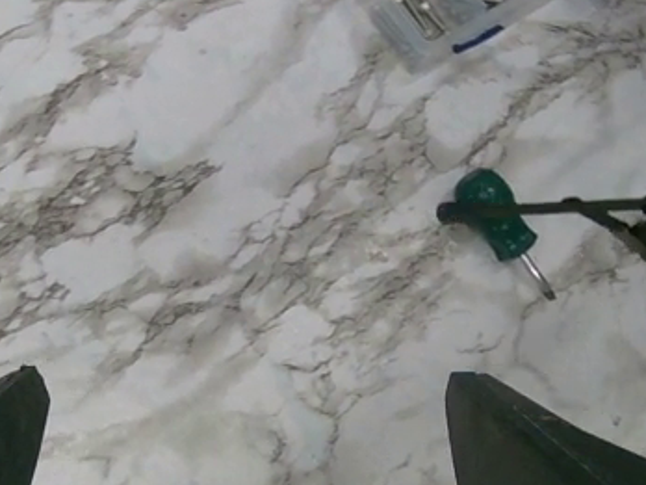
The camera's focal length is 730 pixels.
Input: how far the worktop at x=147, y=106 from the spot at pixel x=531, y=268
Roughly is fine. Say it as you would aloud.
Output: twenty-seven centimetres
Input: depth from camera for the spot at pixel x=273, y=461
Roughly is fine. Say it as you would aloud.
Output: forty-two centimetres
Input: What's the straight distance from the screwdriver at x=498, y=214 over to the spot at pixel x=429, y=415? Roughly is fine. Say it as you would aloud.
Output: thirteen centimetres
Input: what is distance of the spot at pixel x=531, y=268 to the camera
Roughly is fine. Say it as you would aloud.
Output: forty-eight centimetres
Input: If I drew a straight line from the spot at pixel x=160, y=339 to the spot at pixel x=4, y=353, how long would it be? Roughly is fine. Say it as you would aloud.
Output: nine centimetres
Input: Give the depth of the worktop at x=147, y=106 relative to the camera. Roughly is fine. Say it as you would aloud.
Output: forty-seven centimetres
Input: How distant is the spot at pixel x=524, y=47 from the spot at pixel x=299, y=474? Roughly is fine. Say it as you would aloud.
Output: thirty-three centimetres
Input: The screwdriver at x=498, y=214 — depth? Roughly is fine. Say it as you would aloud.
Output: forty-six centimetres
